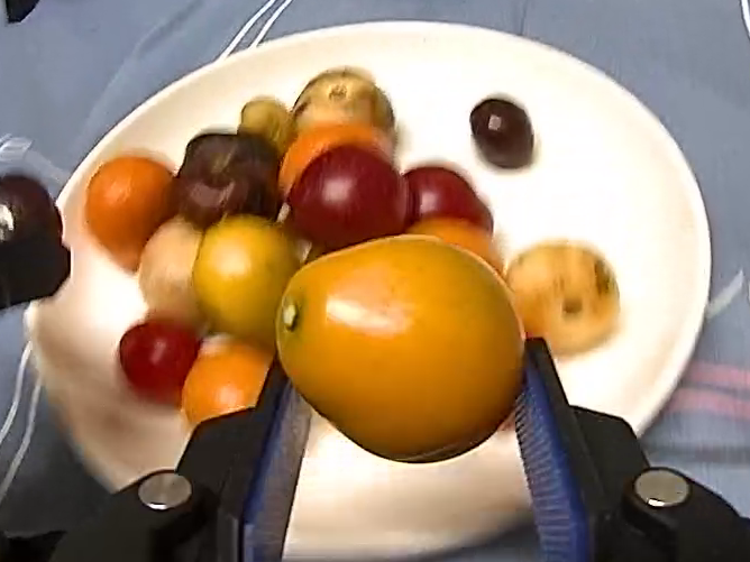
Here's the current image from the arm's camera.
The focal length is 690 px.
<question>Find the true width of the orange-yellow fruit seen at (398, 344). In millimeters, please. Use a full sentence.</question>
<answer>For the orange-yellow fruit seen at (398, 344), the width is 36 millimeters.</answer>
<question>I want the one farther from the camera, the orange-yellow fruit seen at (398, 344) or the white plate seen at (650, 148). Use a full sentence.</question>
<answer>Of the orange-yellow fruit seen at (398, 344) and the white plate seen at (650, 148), the one with the larger depth is the white plate.</answer>
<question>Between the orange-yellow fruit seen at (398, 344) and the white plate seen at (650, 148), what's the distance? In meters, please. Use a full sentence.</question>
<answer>The vector from the orange-yellow fruit seen at (398, 344) to the white plate seen at (650, 148) has a length of 0.197 meters.</answer>
